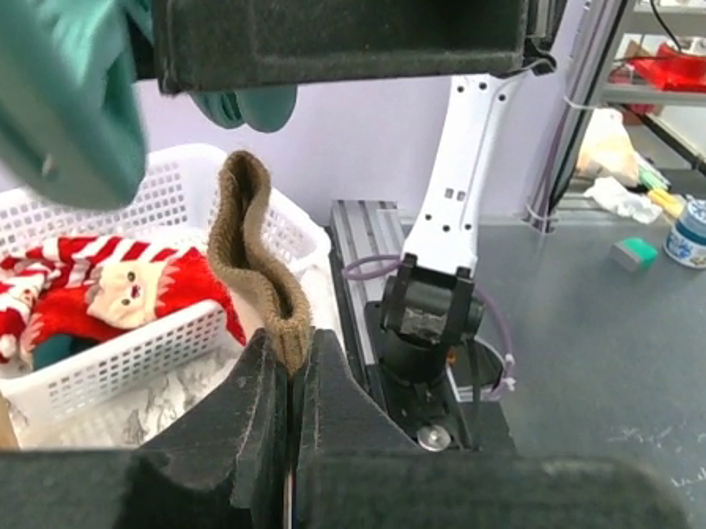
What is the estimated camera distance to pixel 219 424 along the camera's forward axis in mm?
86

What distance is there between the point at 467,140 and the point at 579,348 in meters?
0.318

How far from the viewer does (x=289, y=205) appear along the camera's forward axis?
2.220 feet

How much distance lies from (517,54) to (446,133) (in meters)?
0.404

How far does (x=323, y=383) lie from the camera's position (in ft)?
0.341

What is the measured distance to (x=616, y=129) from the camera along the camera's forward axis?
3.298ft

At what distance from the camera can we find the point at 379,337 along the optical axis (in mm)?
676

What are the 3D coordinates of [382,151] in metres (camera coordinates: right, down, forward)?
(0.038, -0.151, 0.832)

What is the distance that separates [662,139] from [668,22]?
8.799 ft

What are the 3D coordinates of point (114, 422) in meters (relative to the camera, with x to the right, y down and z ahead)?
(-0.218, 0.144, 0.551)

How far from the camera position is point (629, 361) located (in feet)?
2.290

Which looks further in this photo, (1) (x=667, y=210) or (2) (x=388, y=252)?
(1) (x=667, y=210)

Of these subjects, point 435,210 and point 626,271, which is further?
point 626,271

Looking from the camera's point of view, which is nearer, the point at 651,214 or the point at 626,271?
the point at 626,271

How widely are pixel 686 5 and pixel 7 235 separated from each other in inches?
32.81

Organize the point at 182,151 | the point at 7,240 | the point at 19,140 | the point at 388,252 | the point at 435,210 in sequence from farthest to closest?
the point at 388,252 → the point at 182,151 → the point at 7,240 → the point at 435,210 → the point at 19,140

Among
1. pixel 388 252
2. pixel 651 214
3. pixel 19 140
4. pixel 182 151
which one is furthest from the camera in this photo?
pixel 651 214

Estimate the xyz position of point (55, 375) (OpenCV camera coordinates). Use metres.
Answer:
(-0.231, 0.086, 0.469)

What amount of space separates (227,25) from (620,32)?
0.756 meters

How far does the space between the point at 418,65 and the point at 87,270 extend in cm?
59.5

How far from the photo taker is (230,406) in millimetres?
93

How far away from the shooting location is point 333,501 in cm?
3.3

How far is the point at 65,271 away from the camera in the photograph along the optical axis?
2.052 feet
